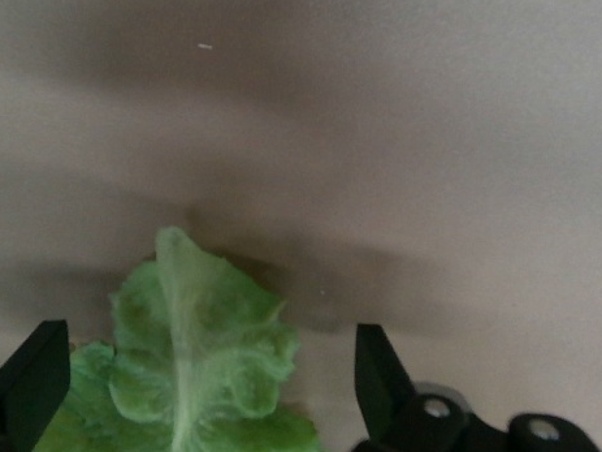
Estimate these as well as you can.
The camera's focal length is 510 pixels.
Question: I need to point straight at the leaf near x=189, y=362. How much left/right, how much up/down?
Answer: 0.8 centimetres to the left; 0.4 centimetres down

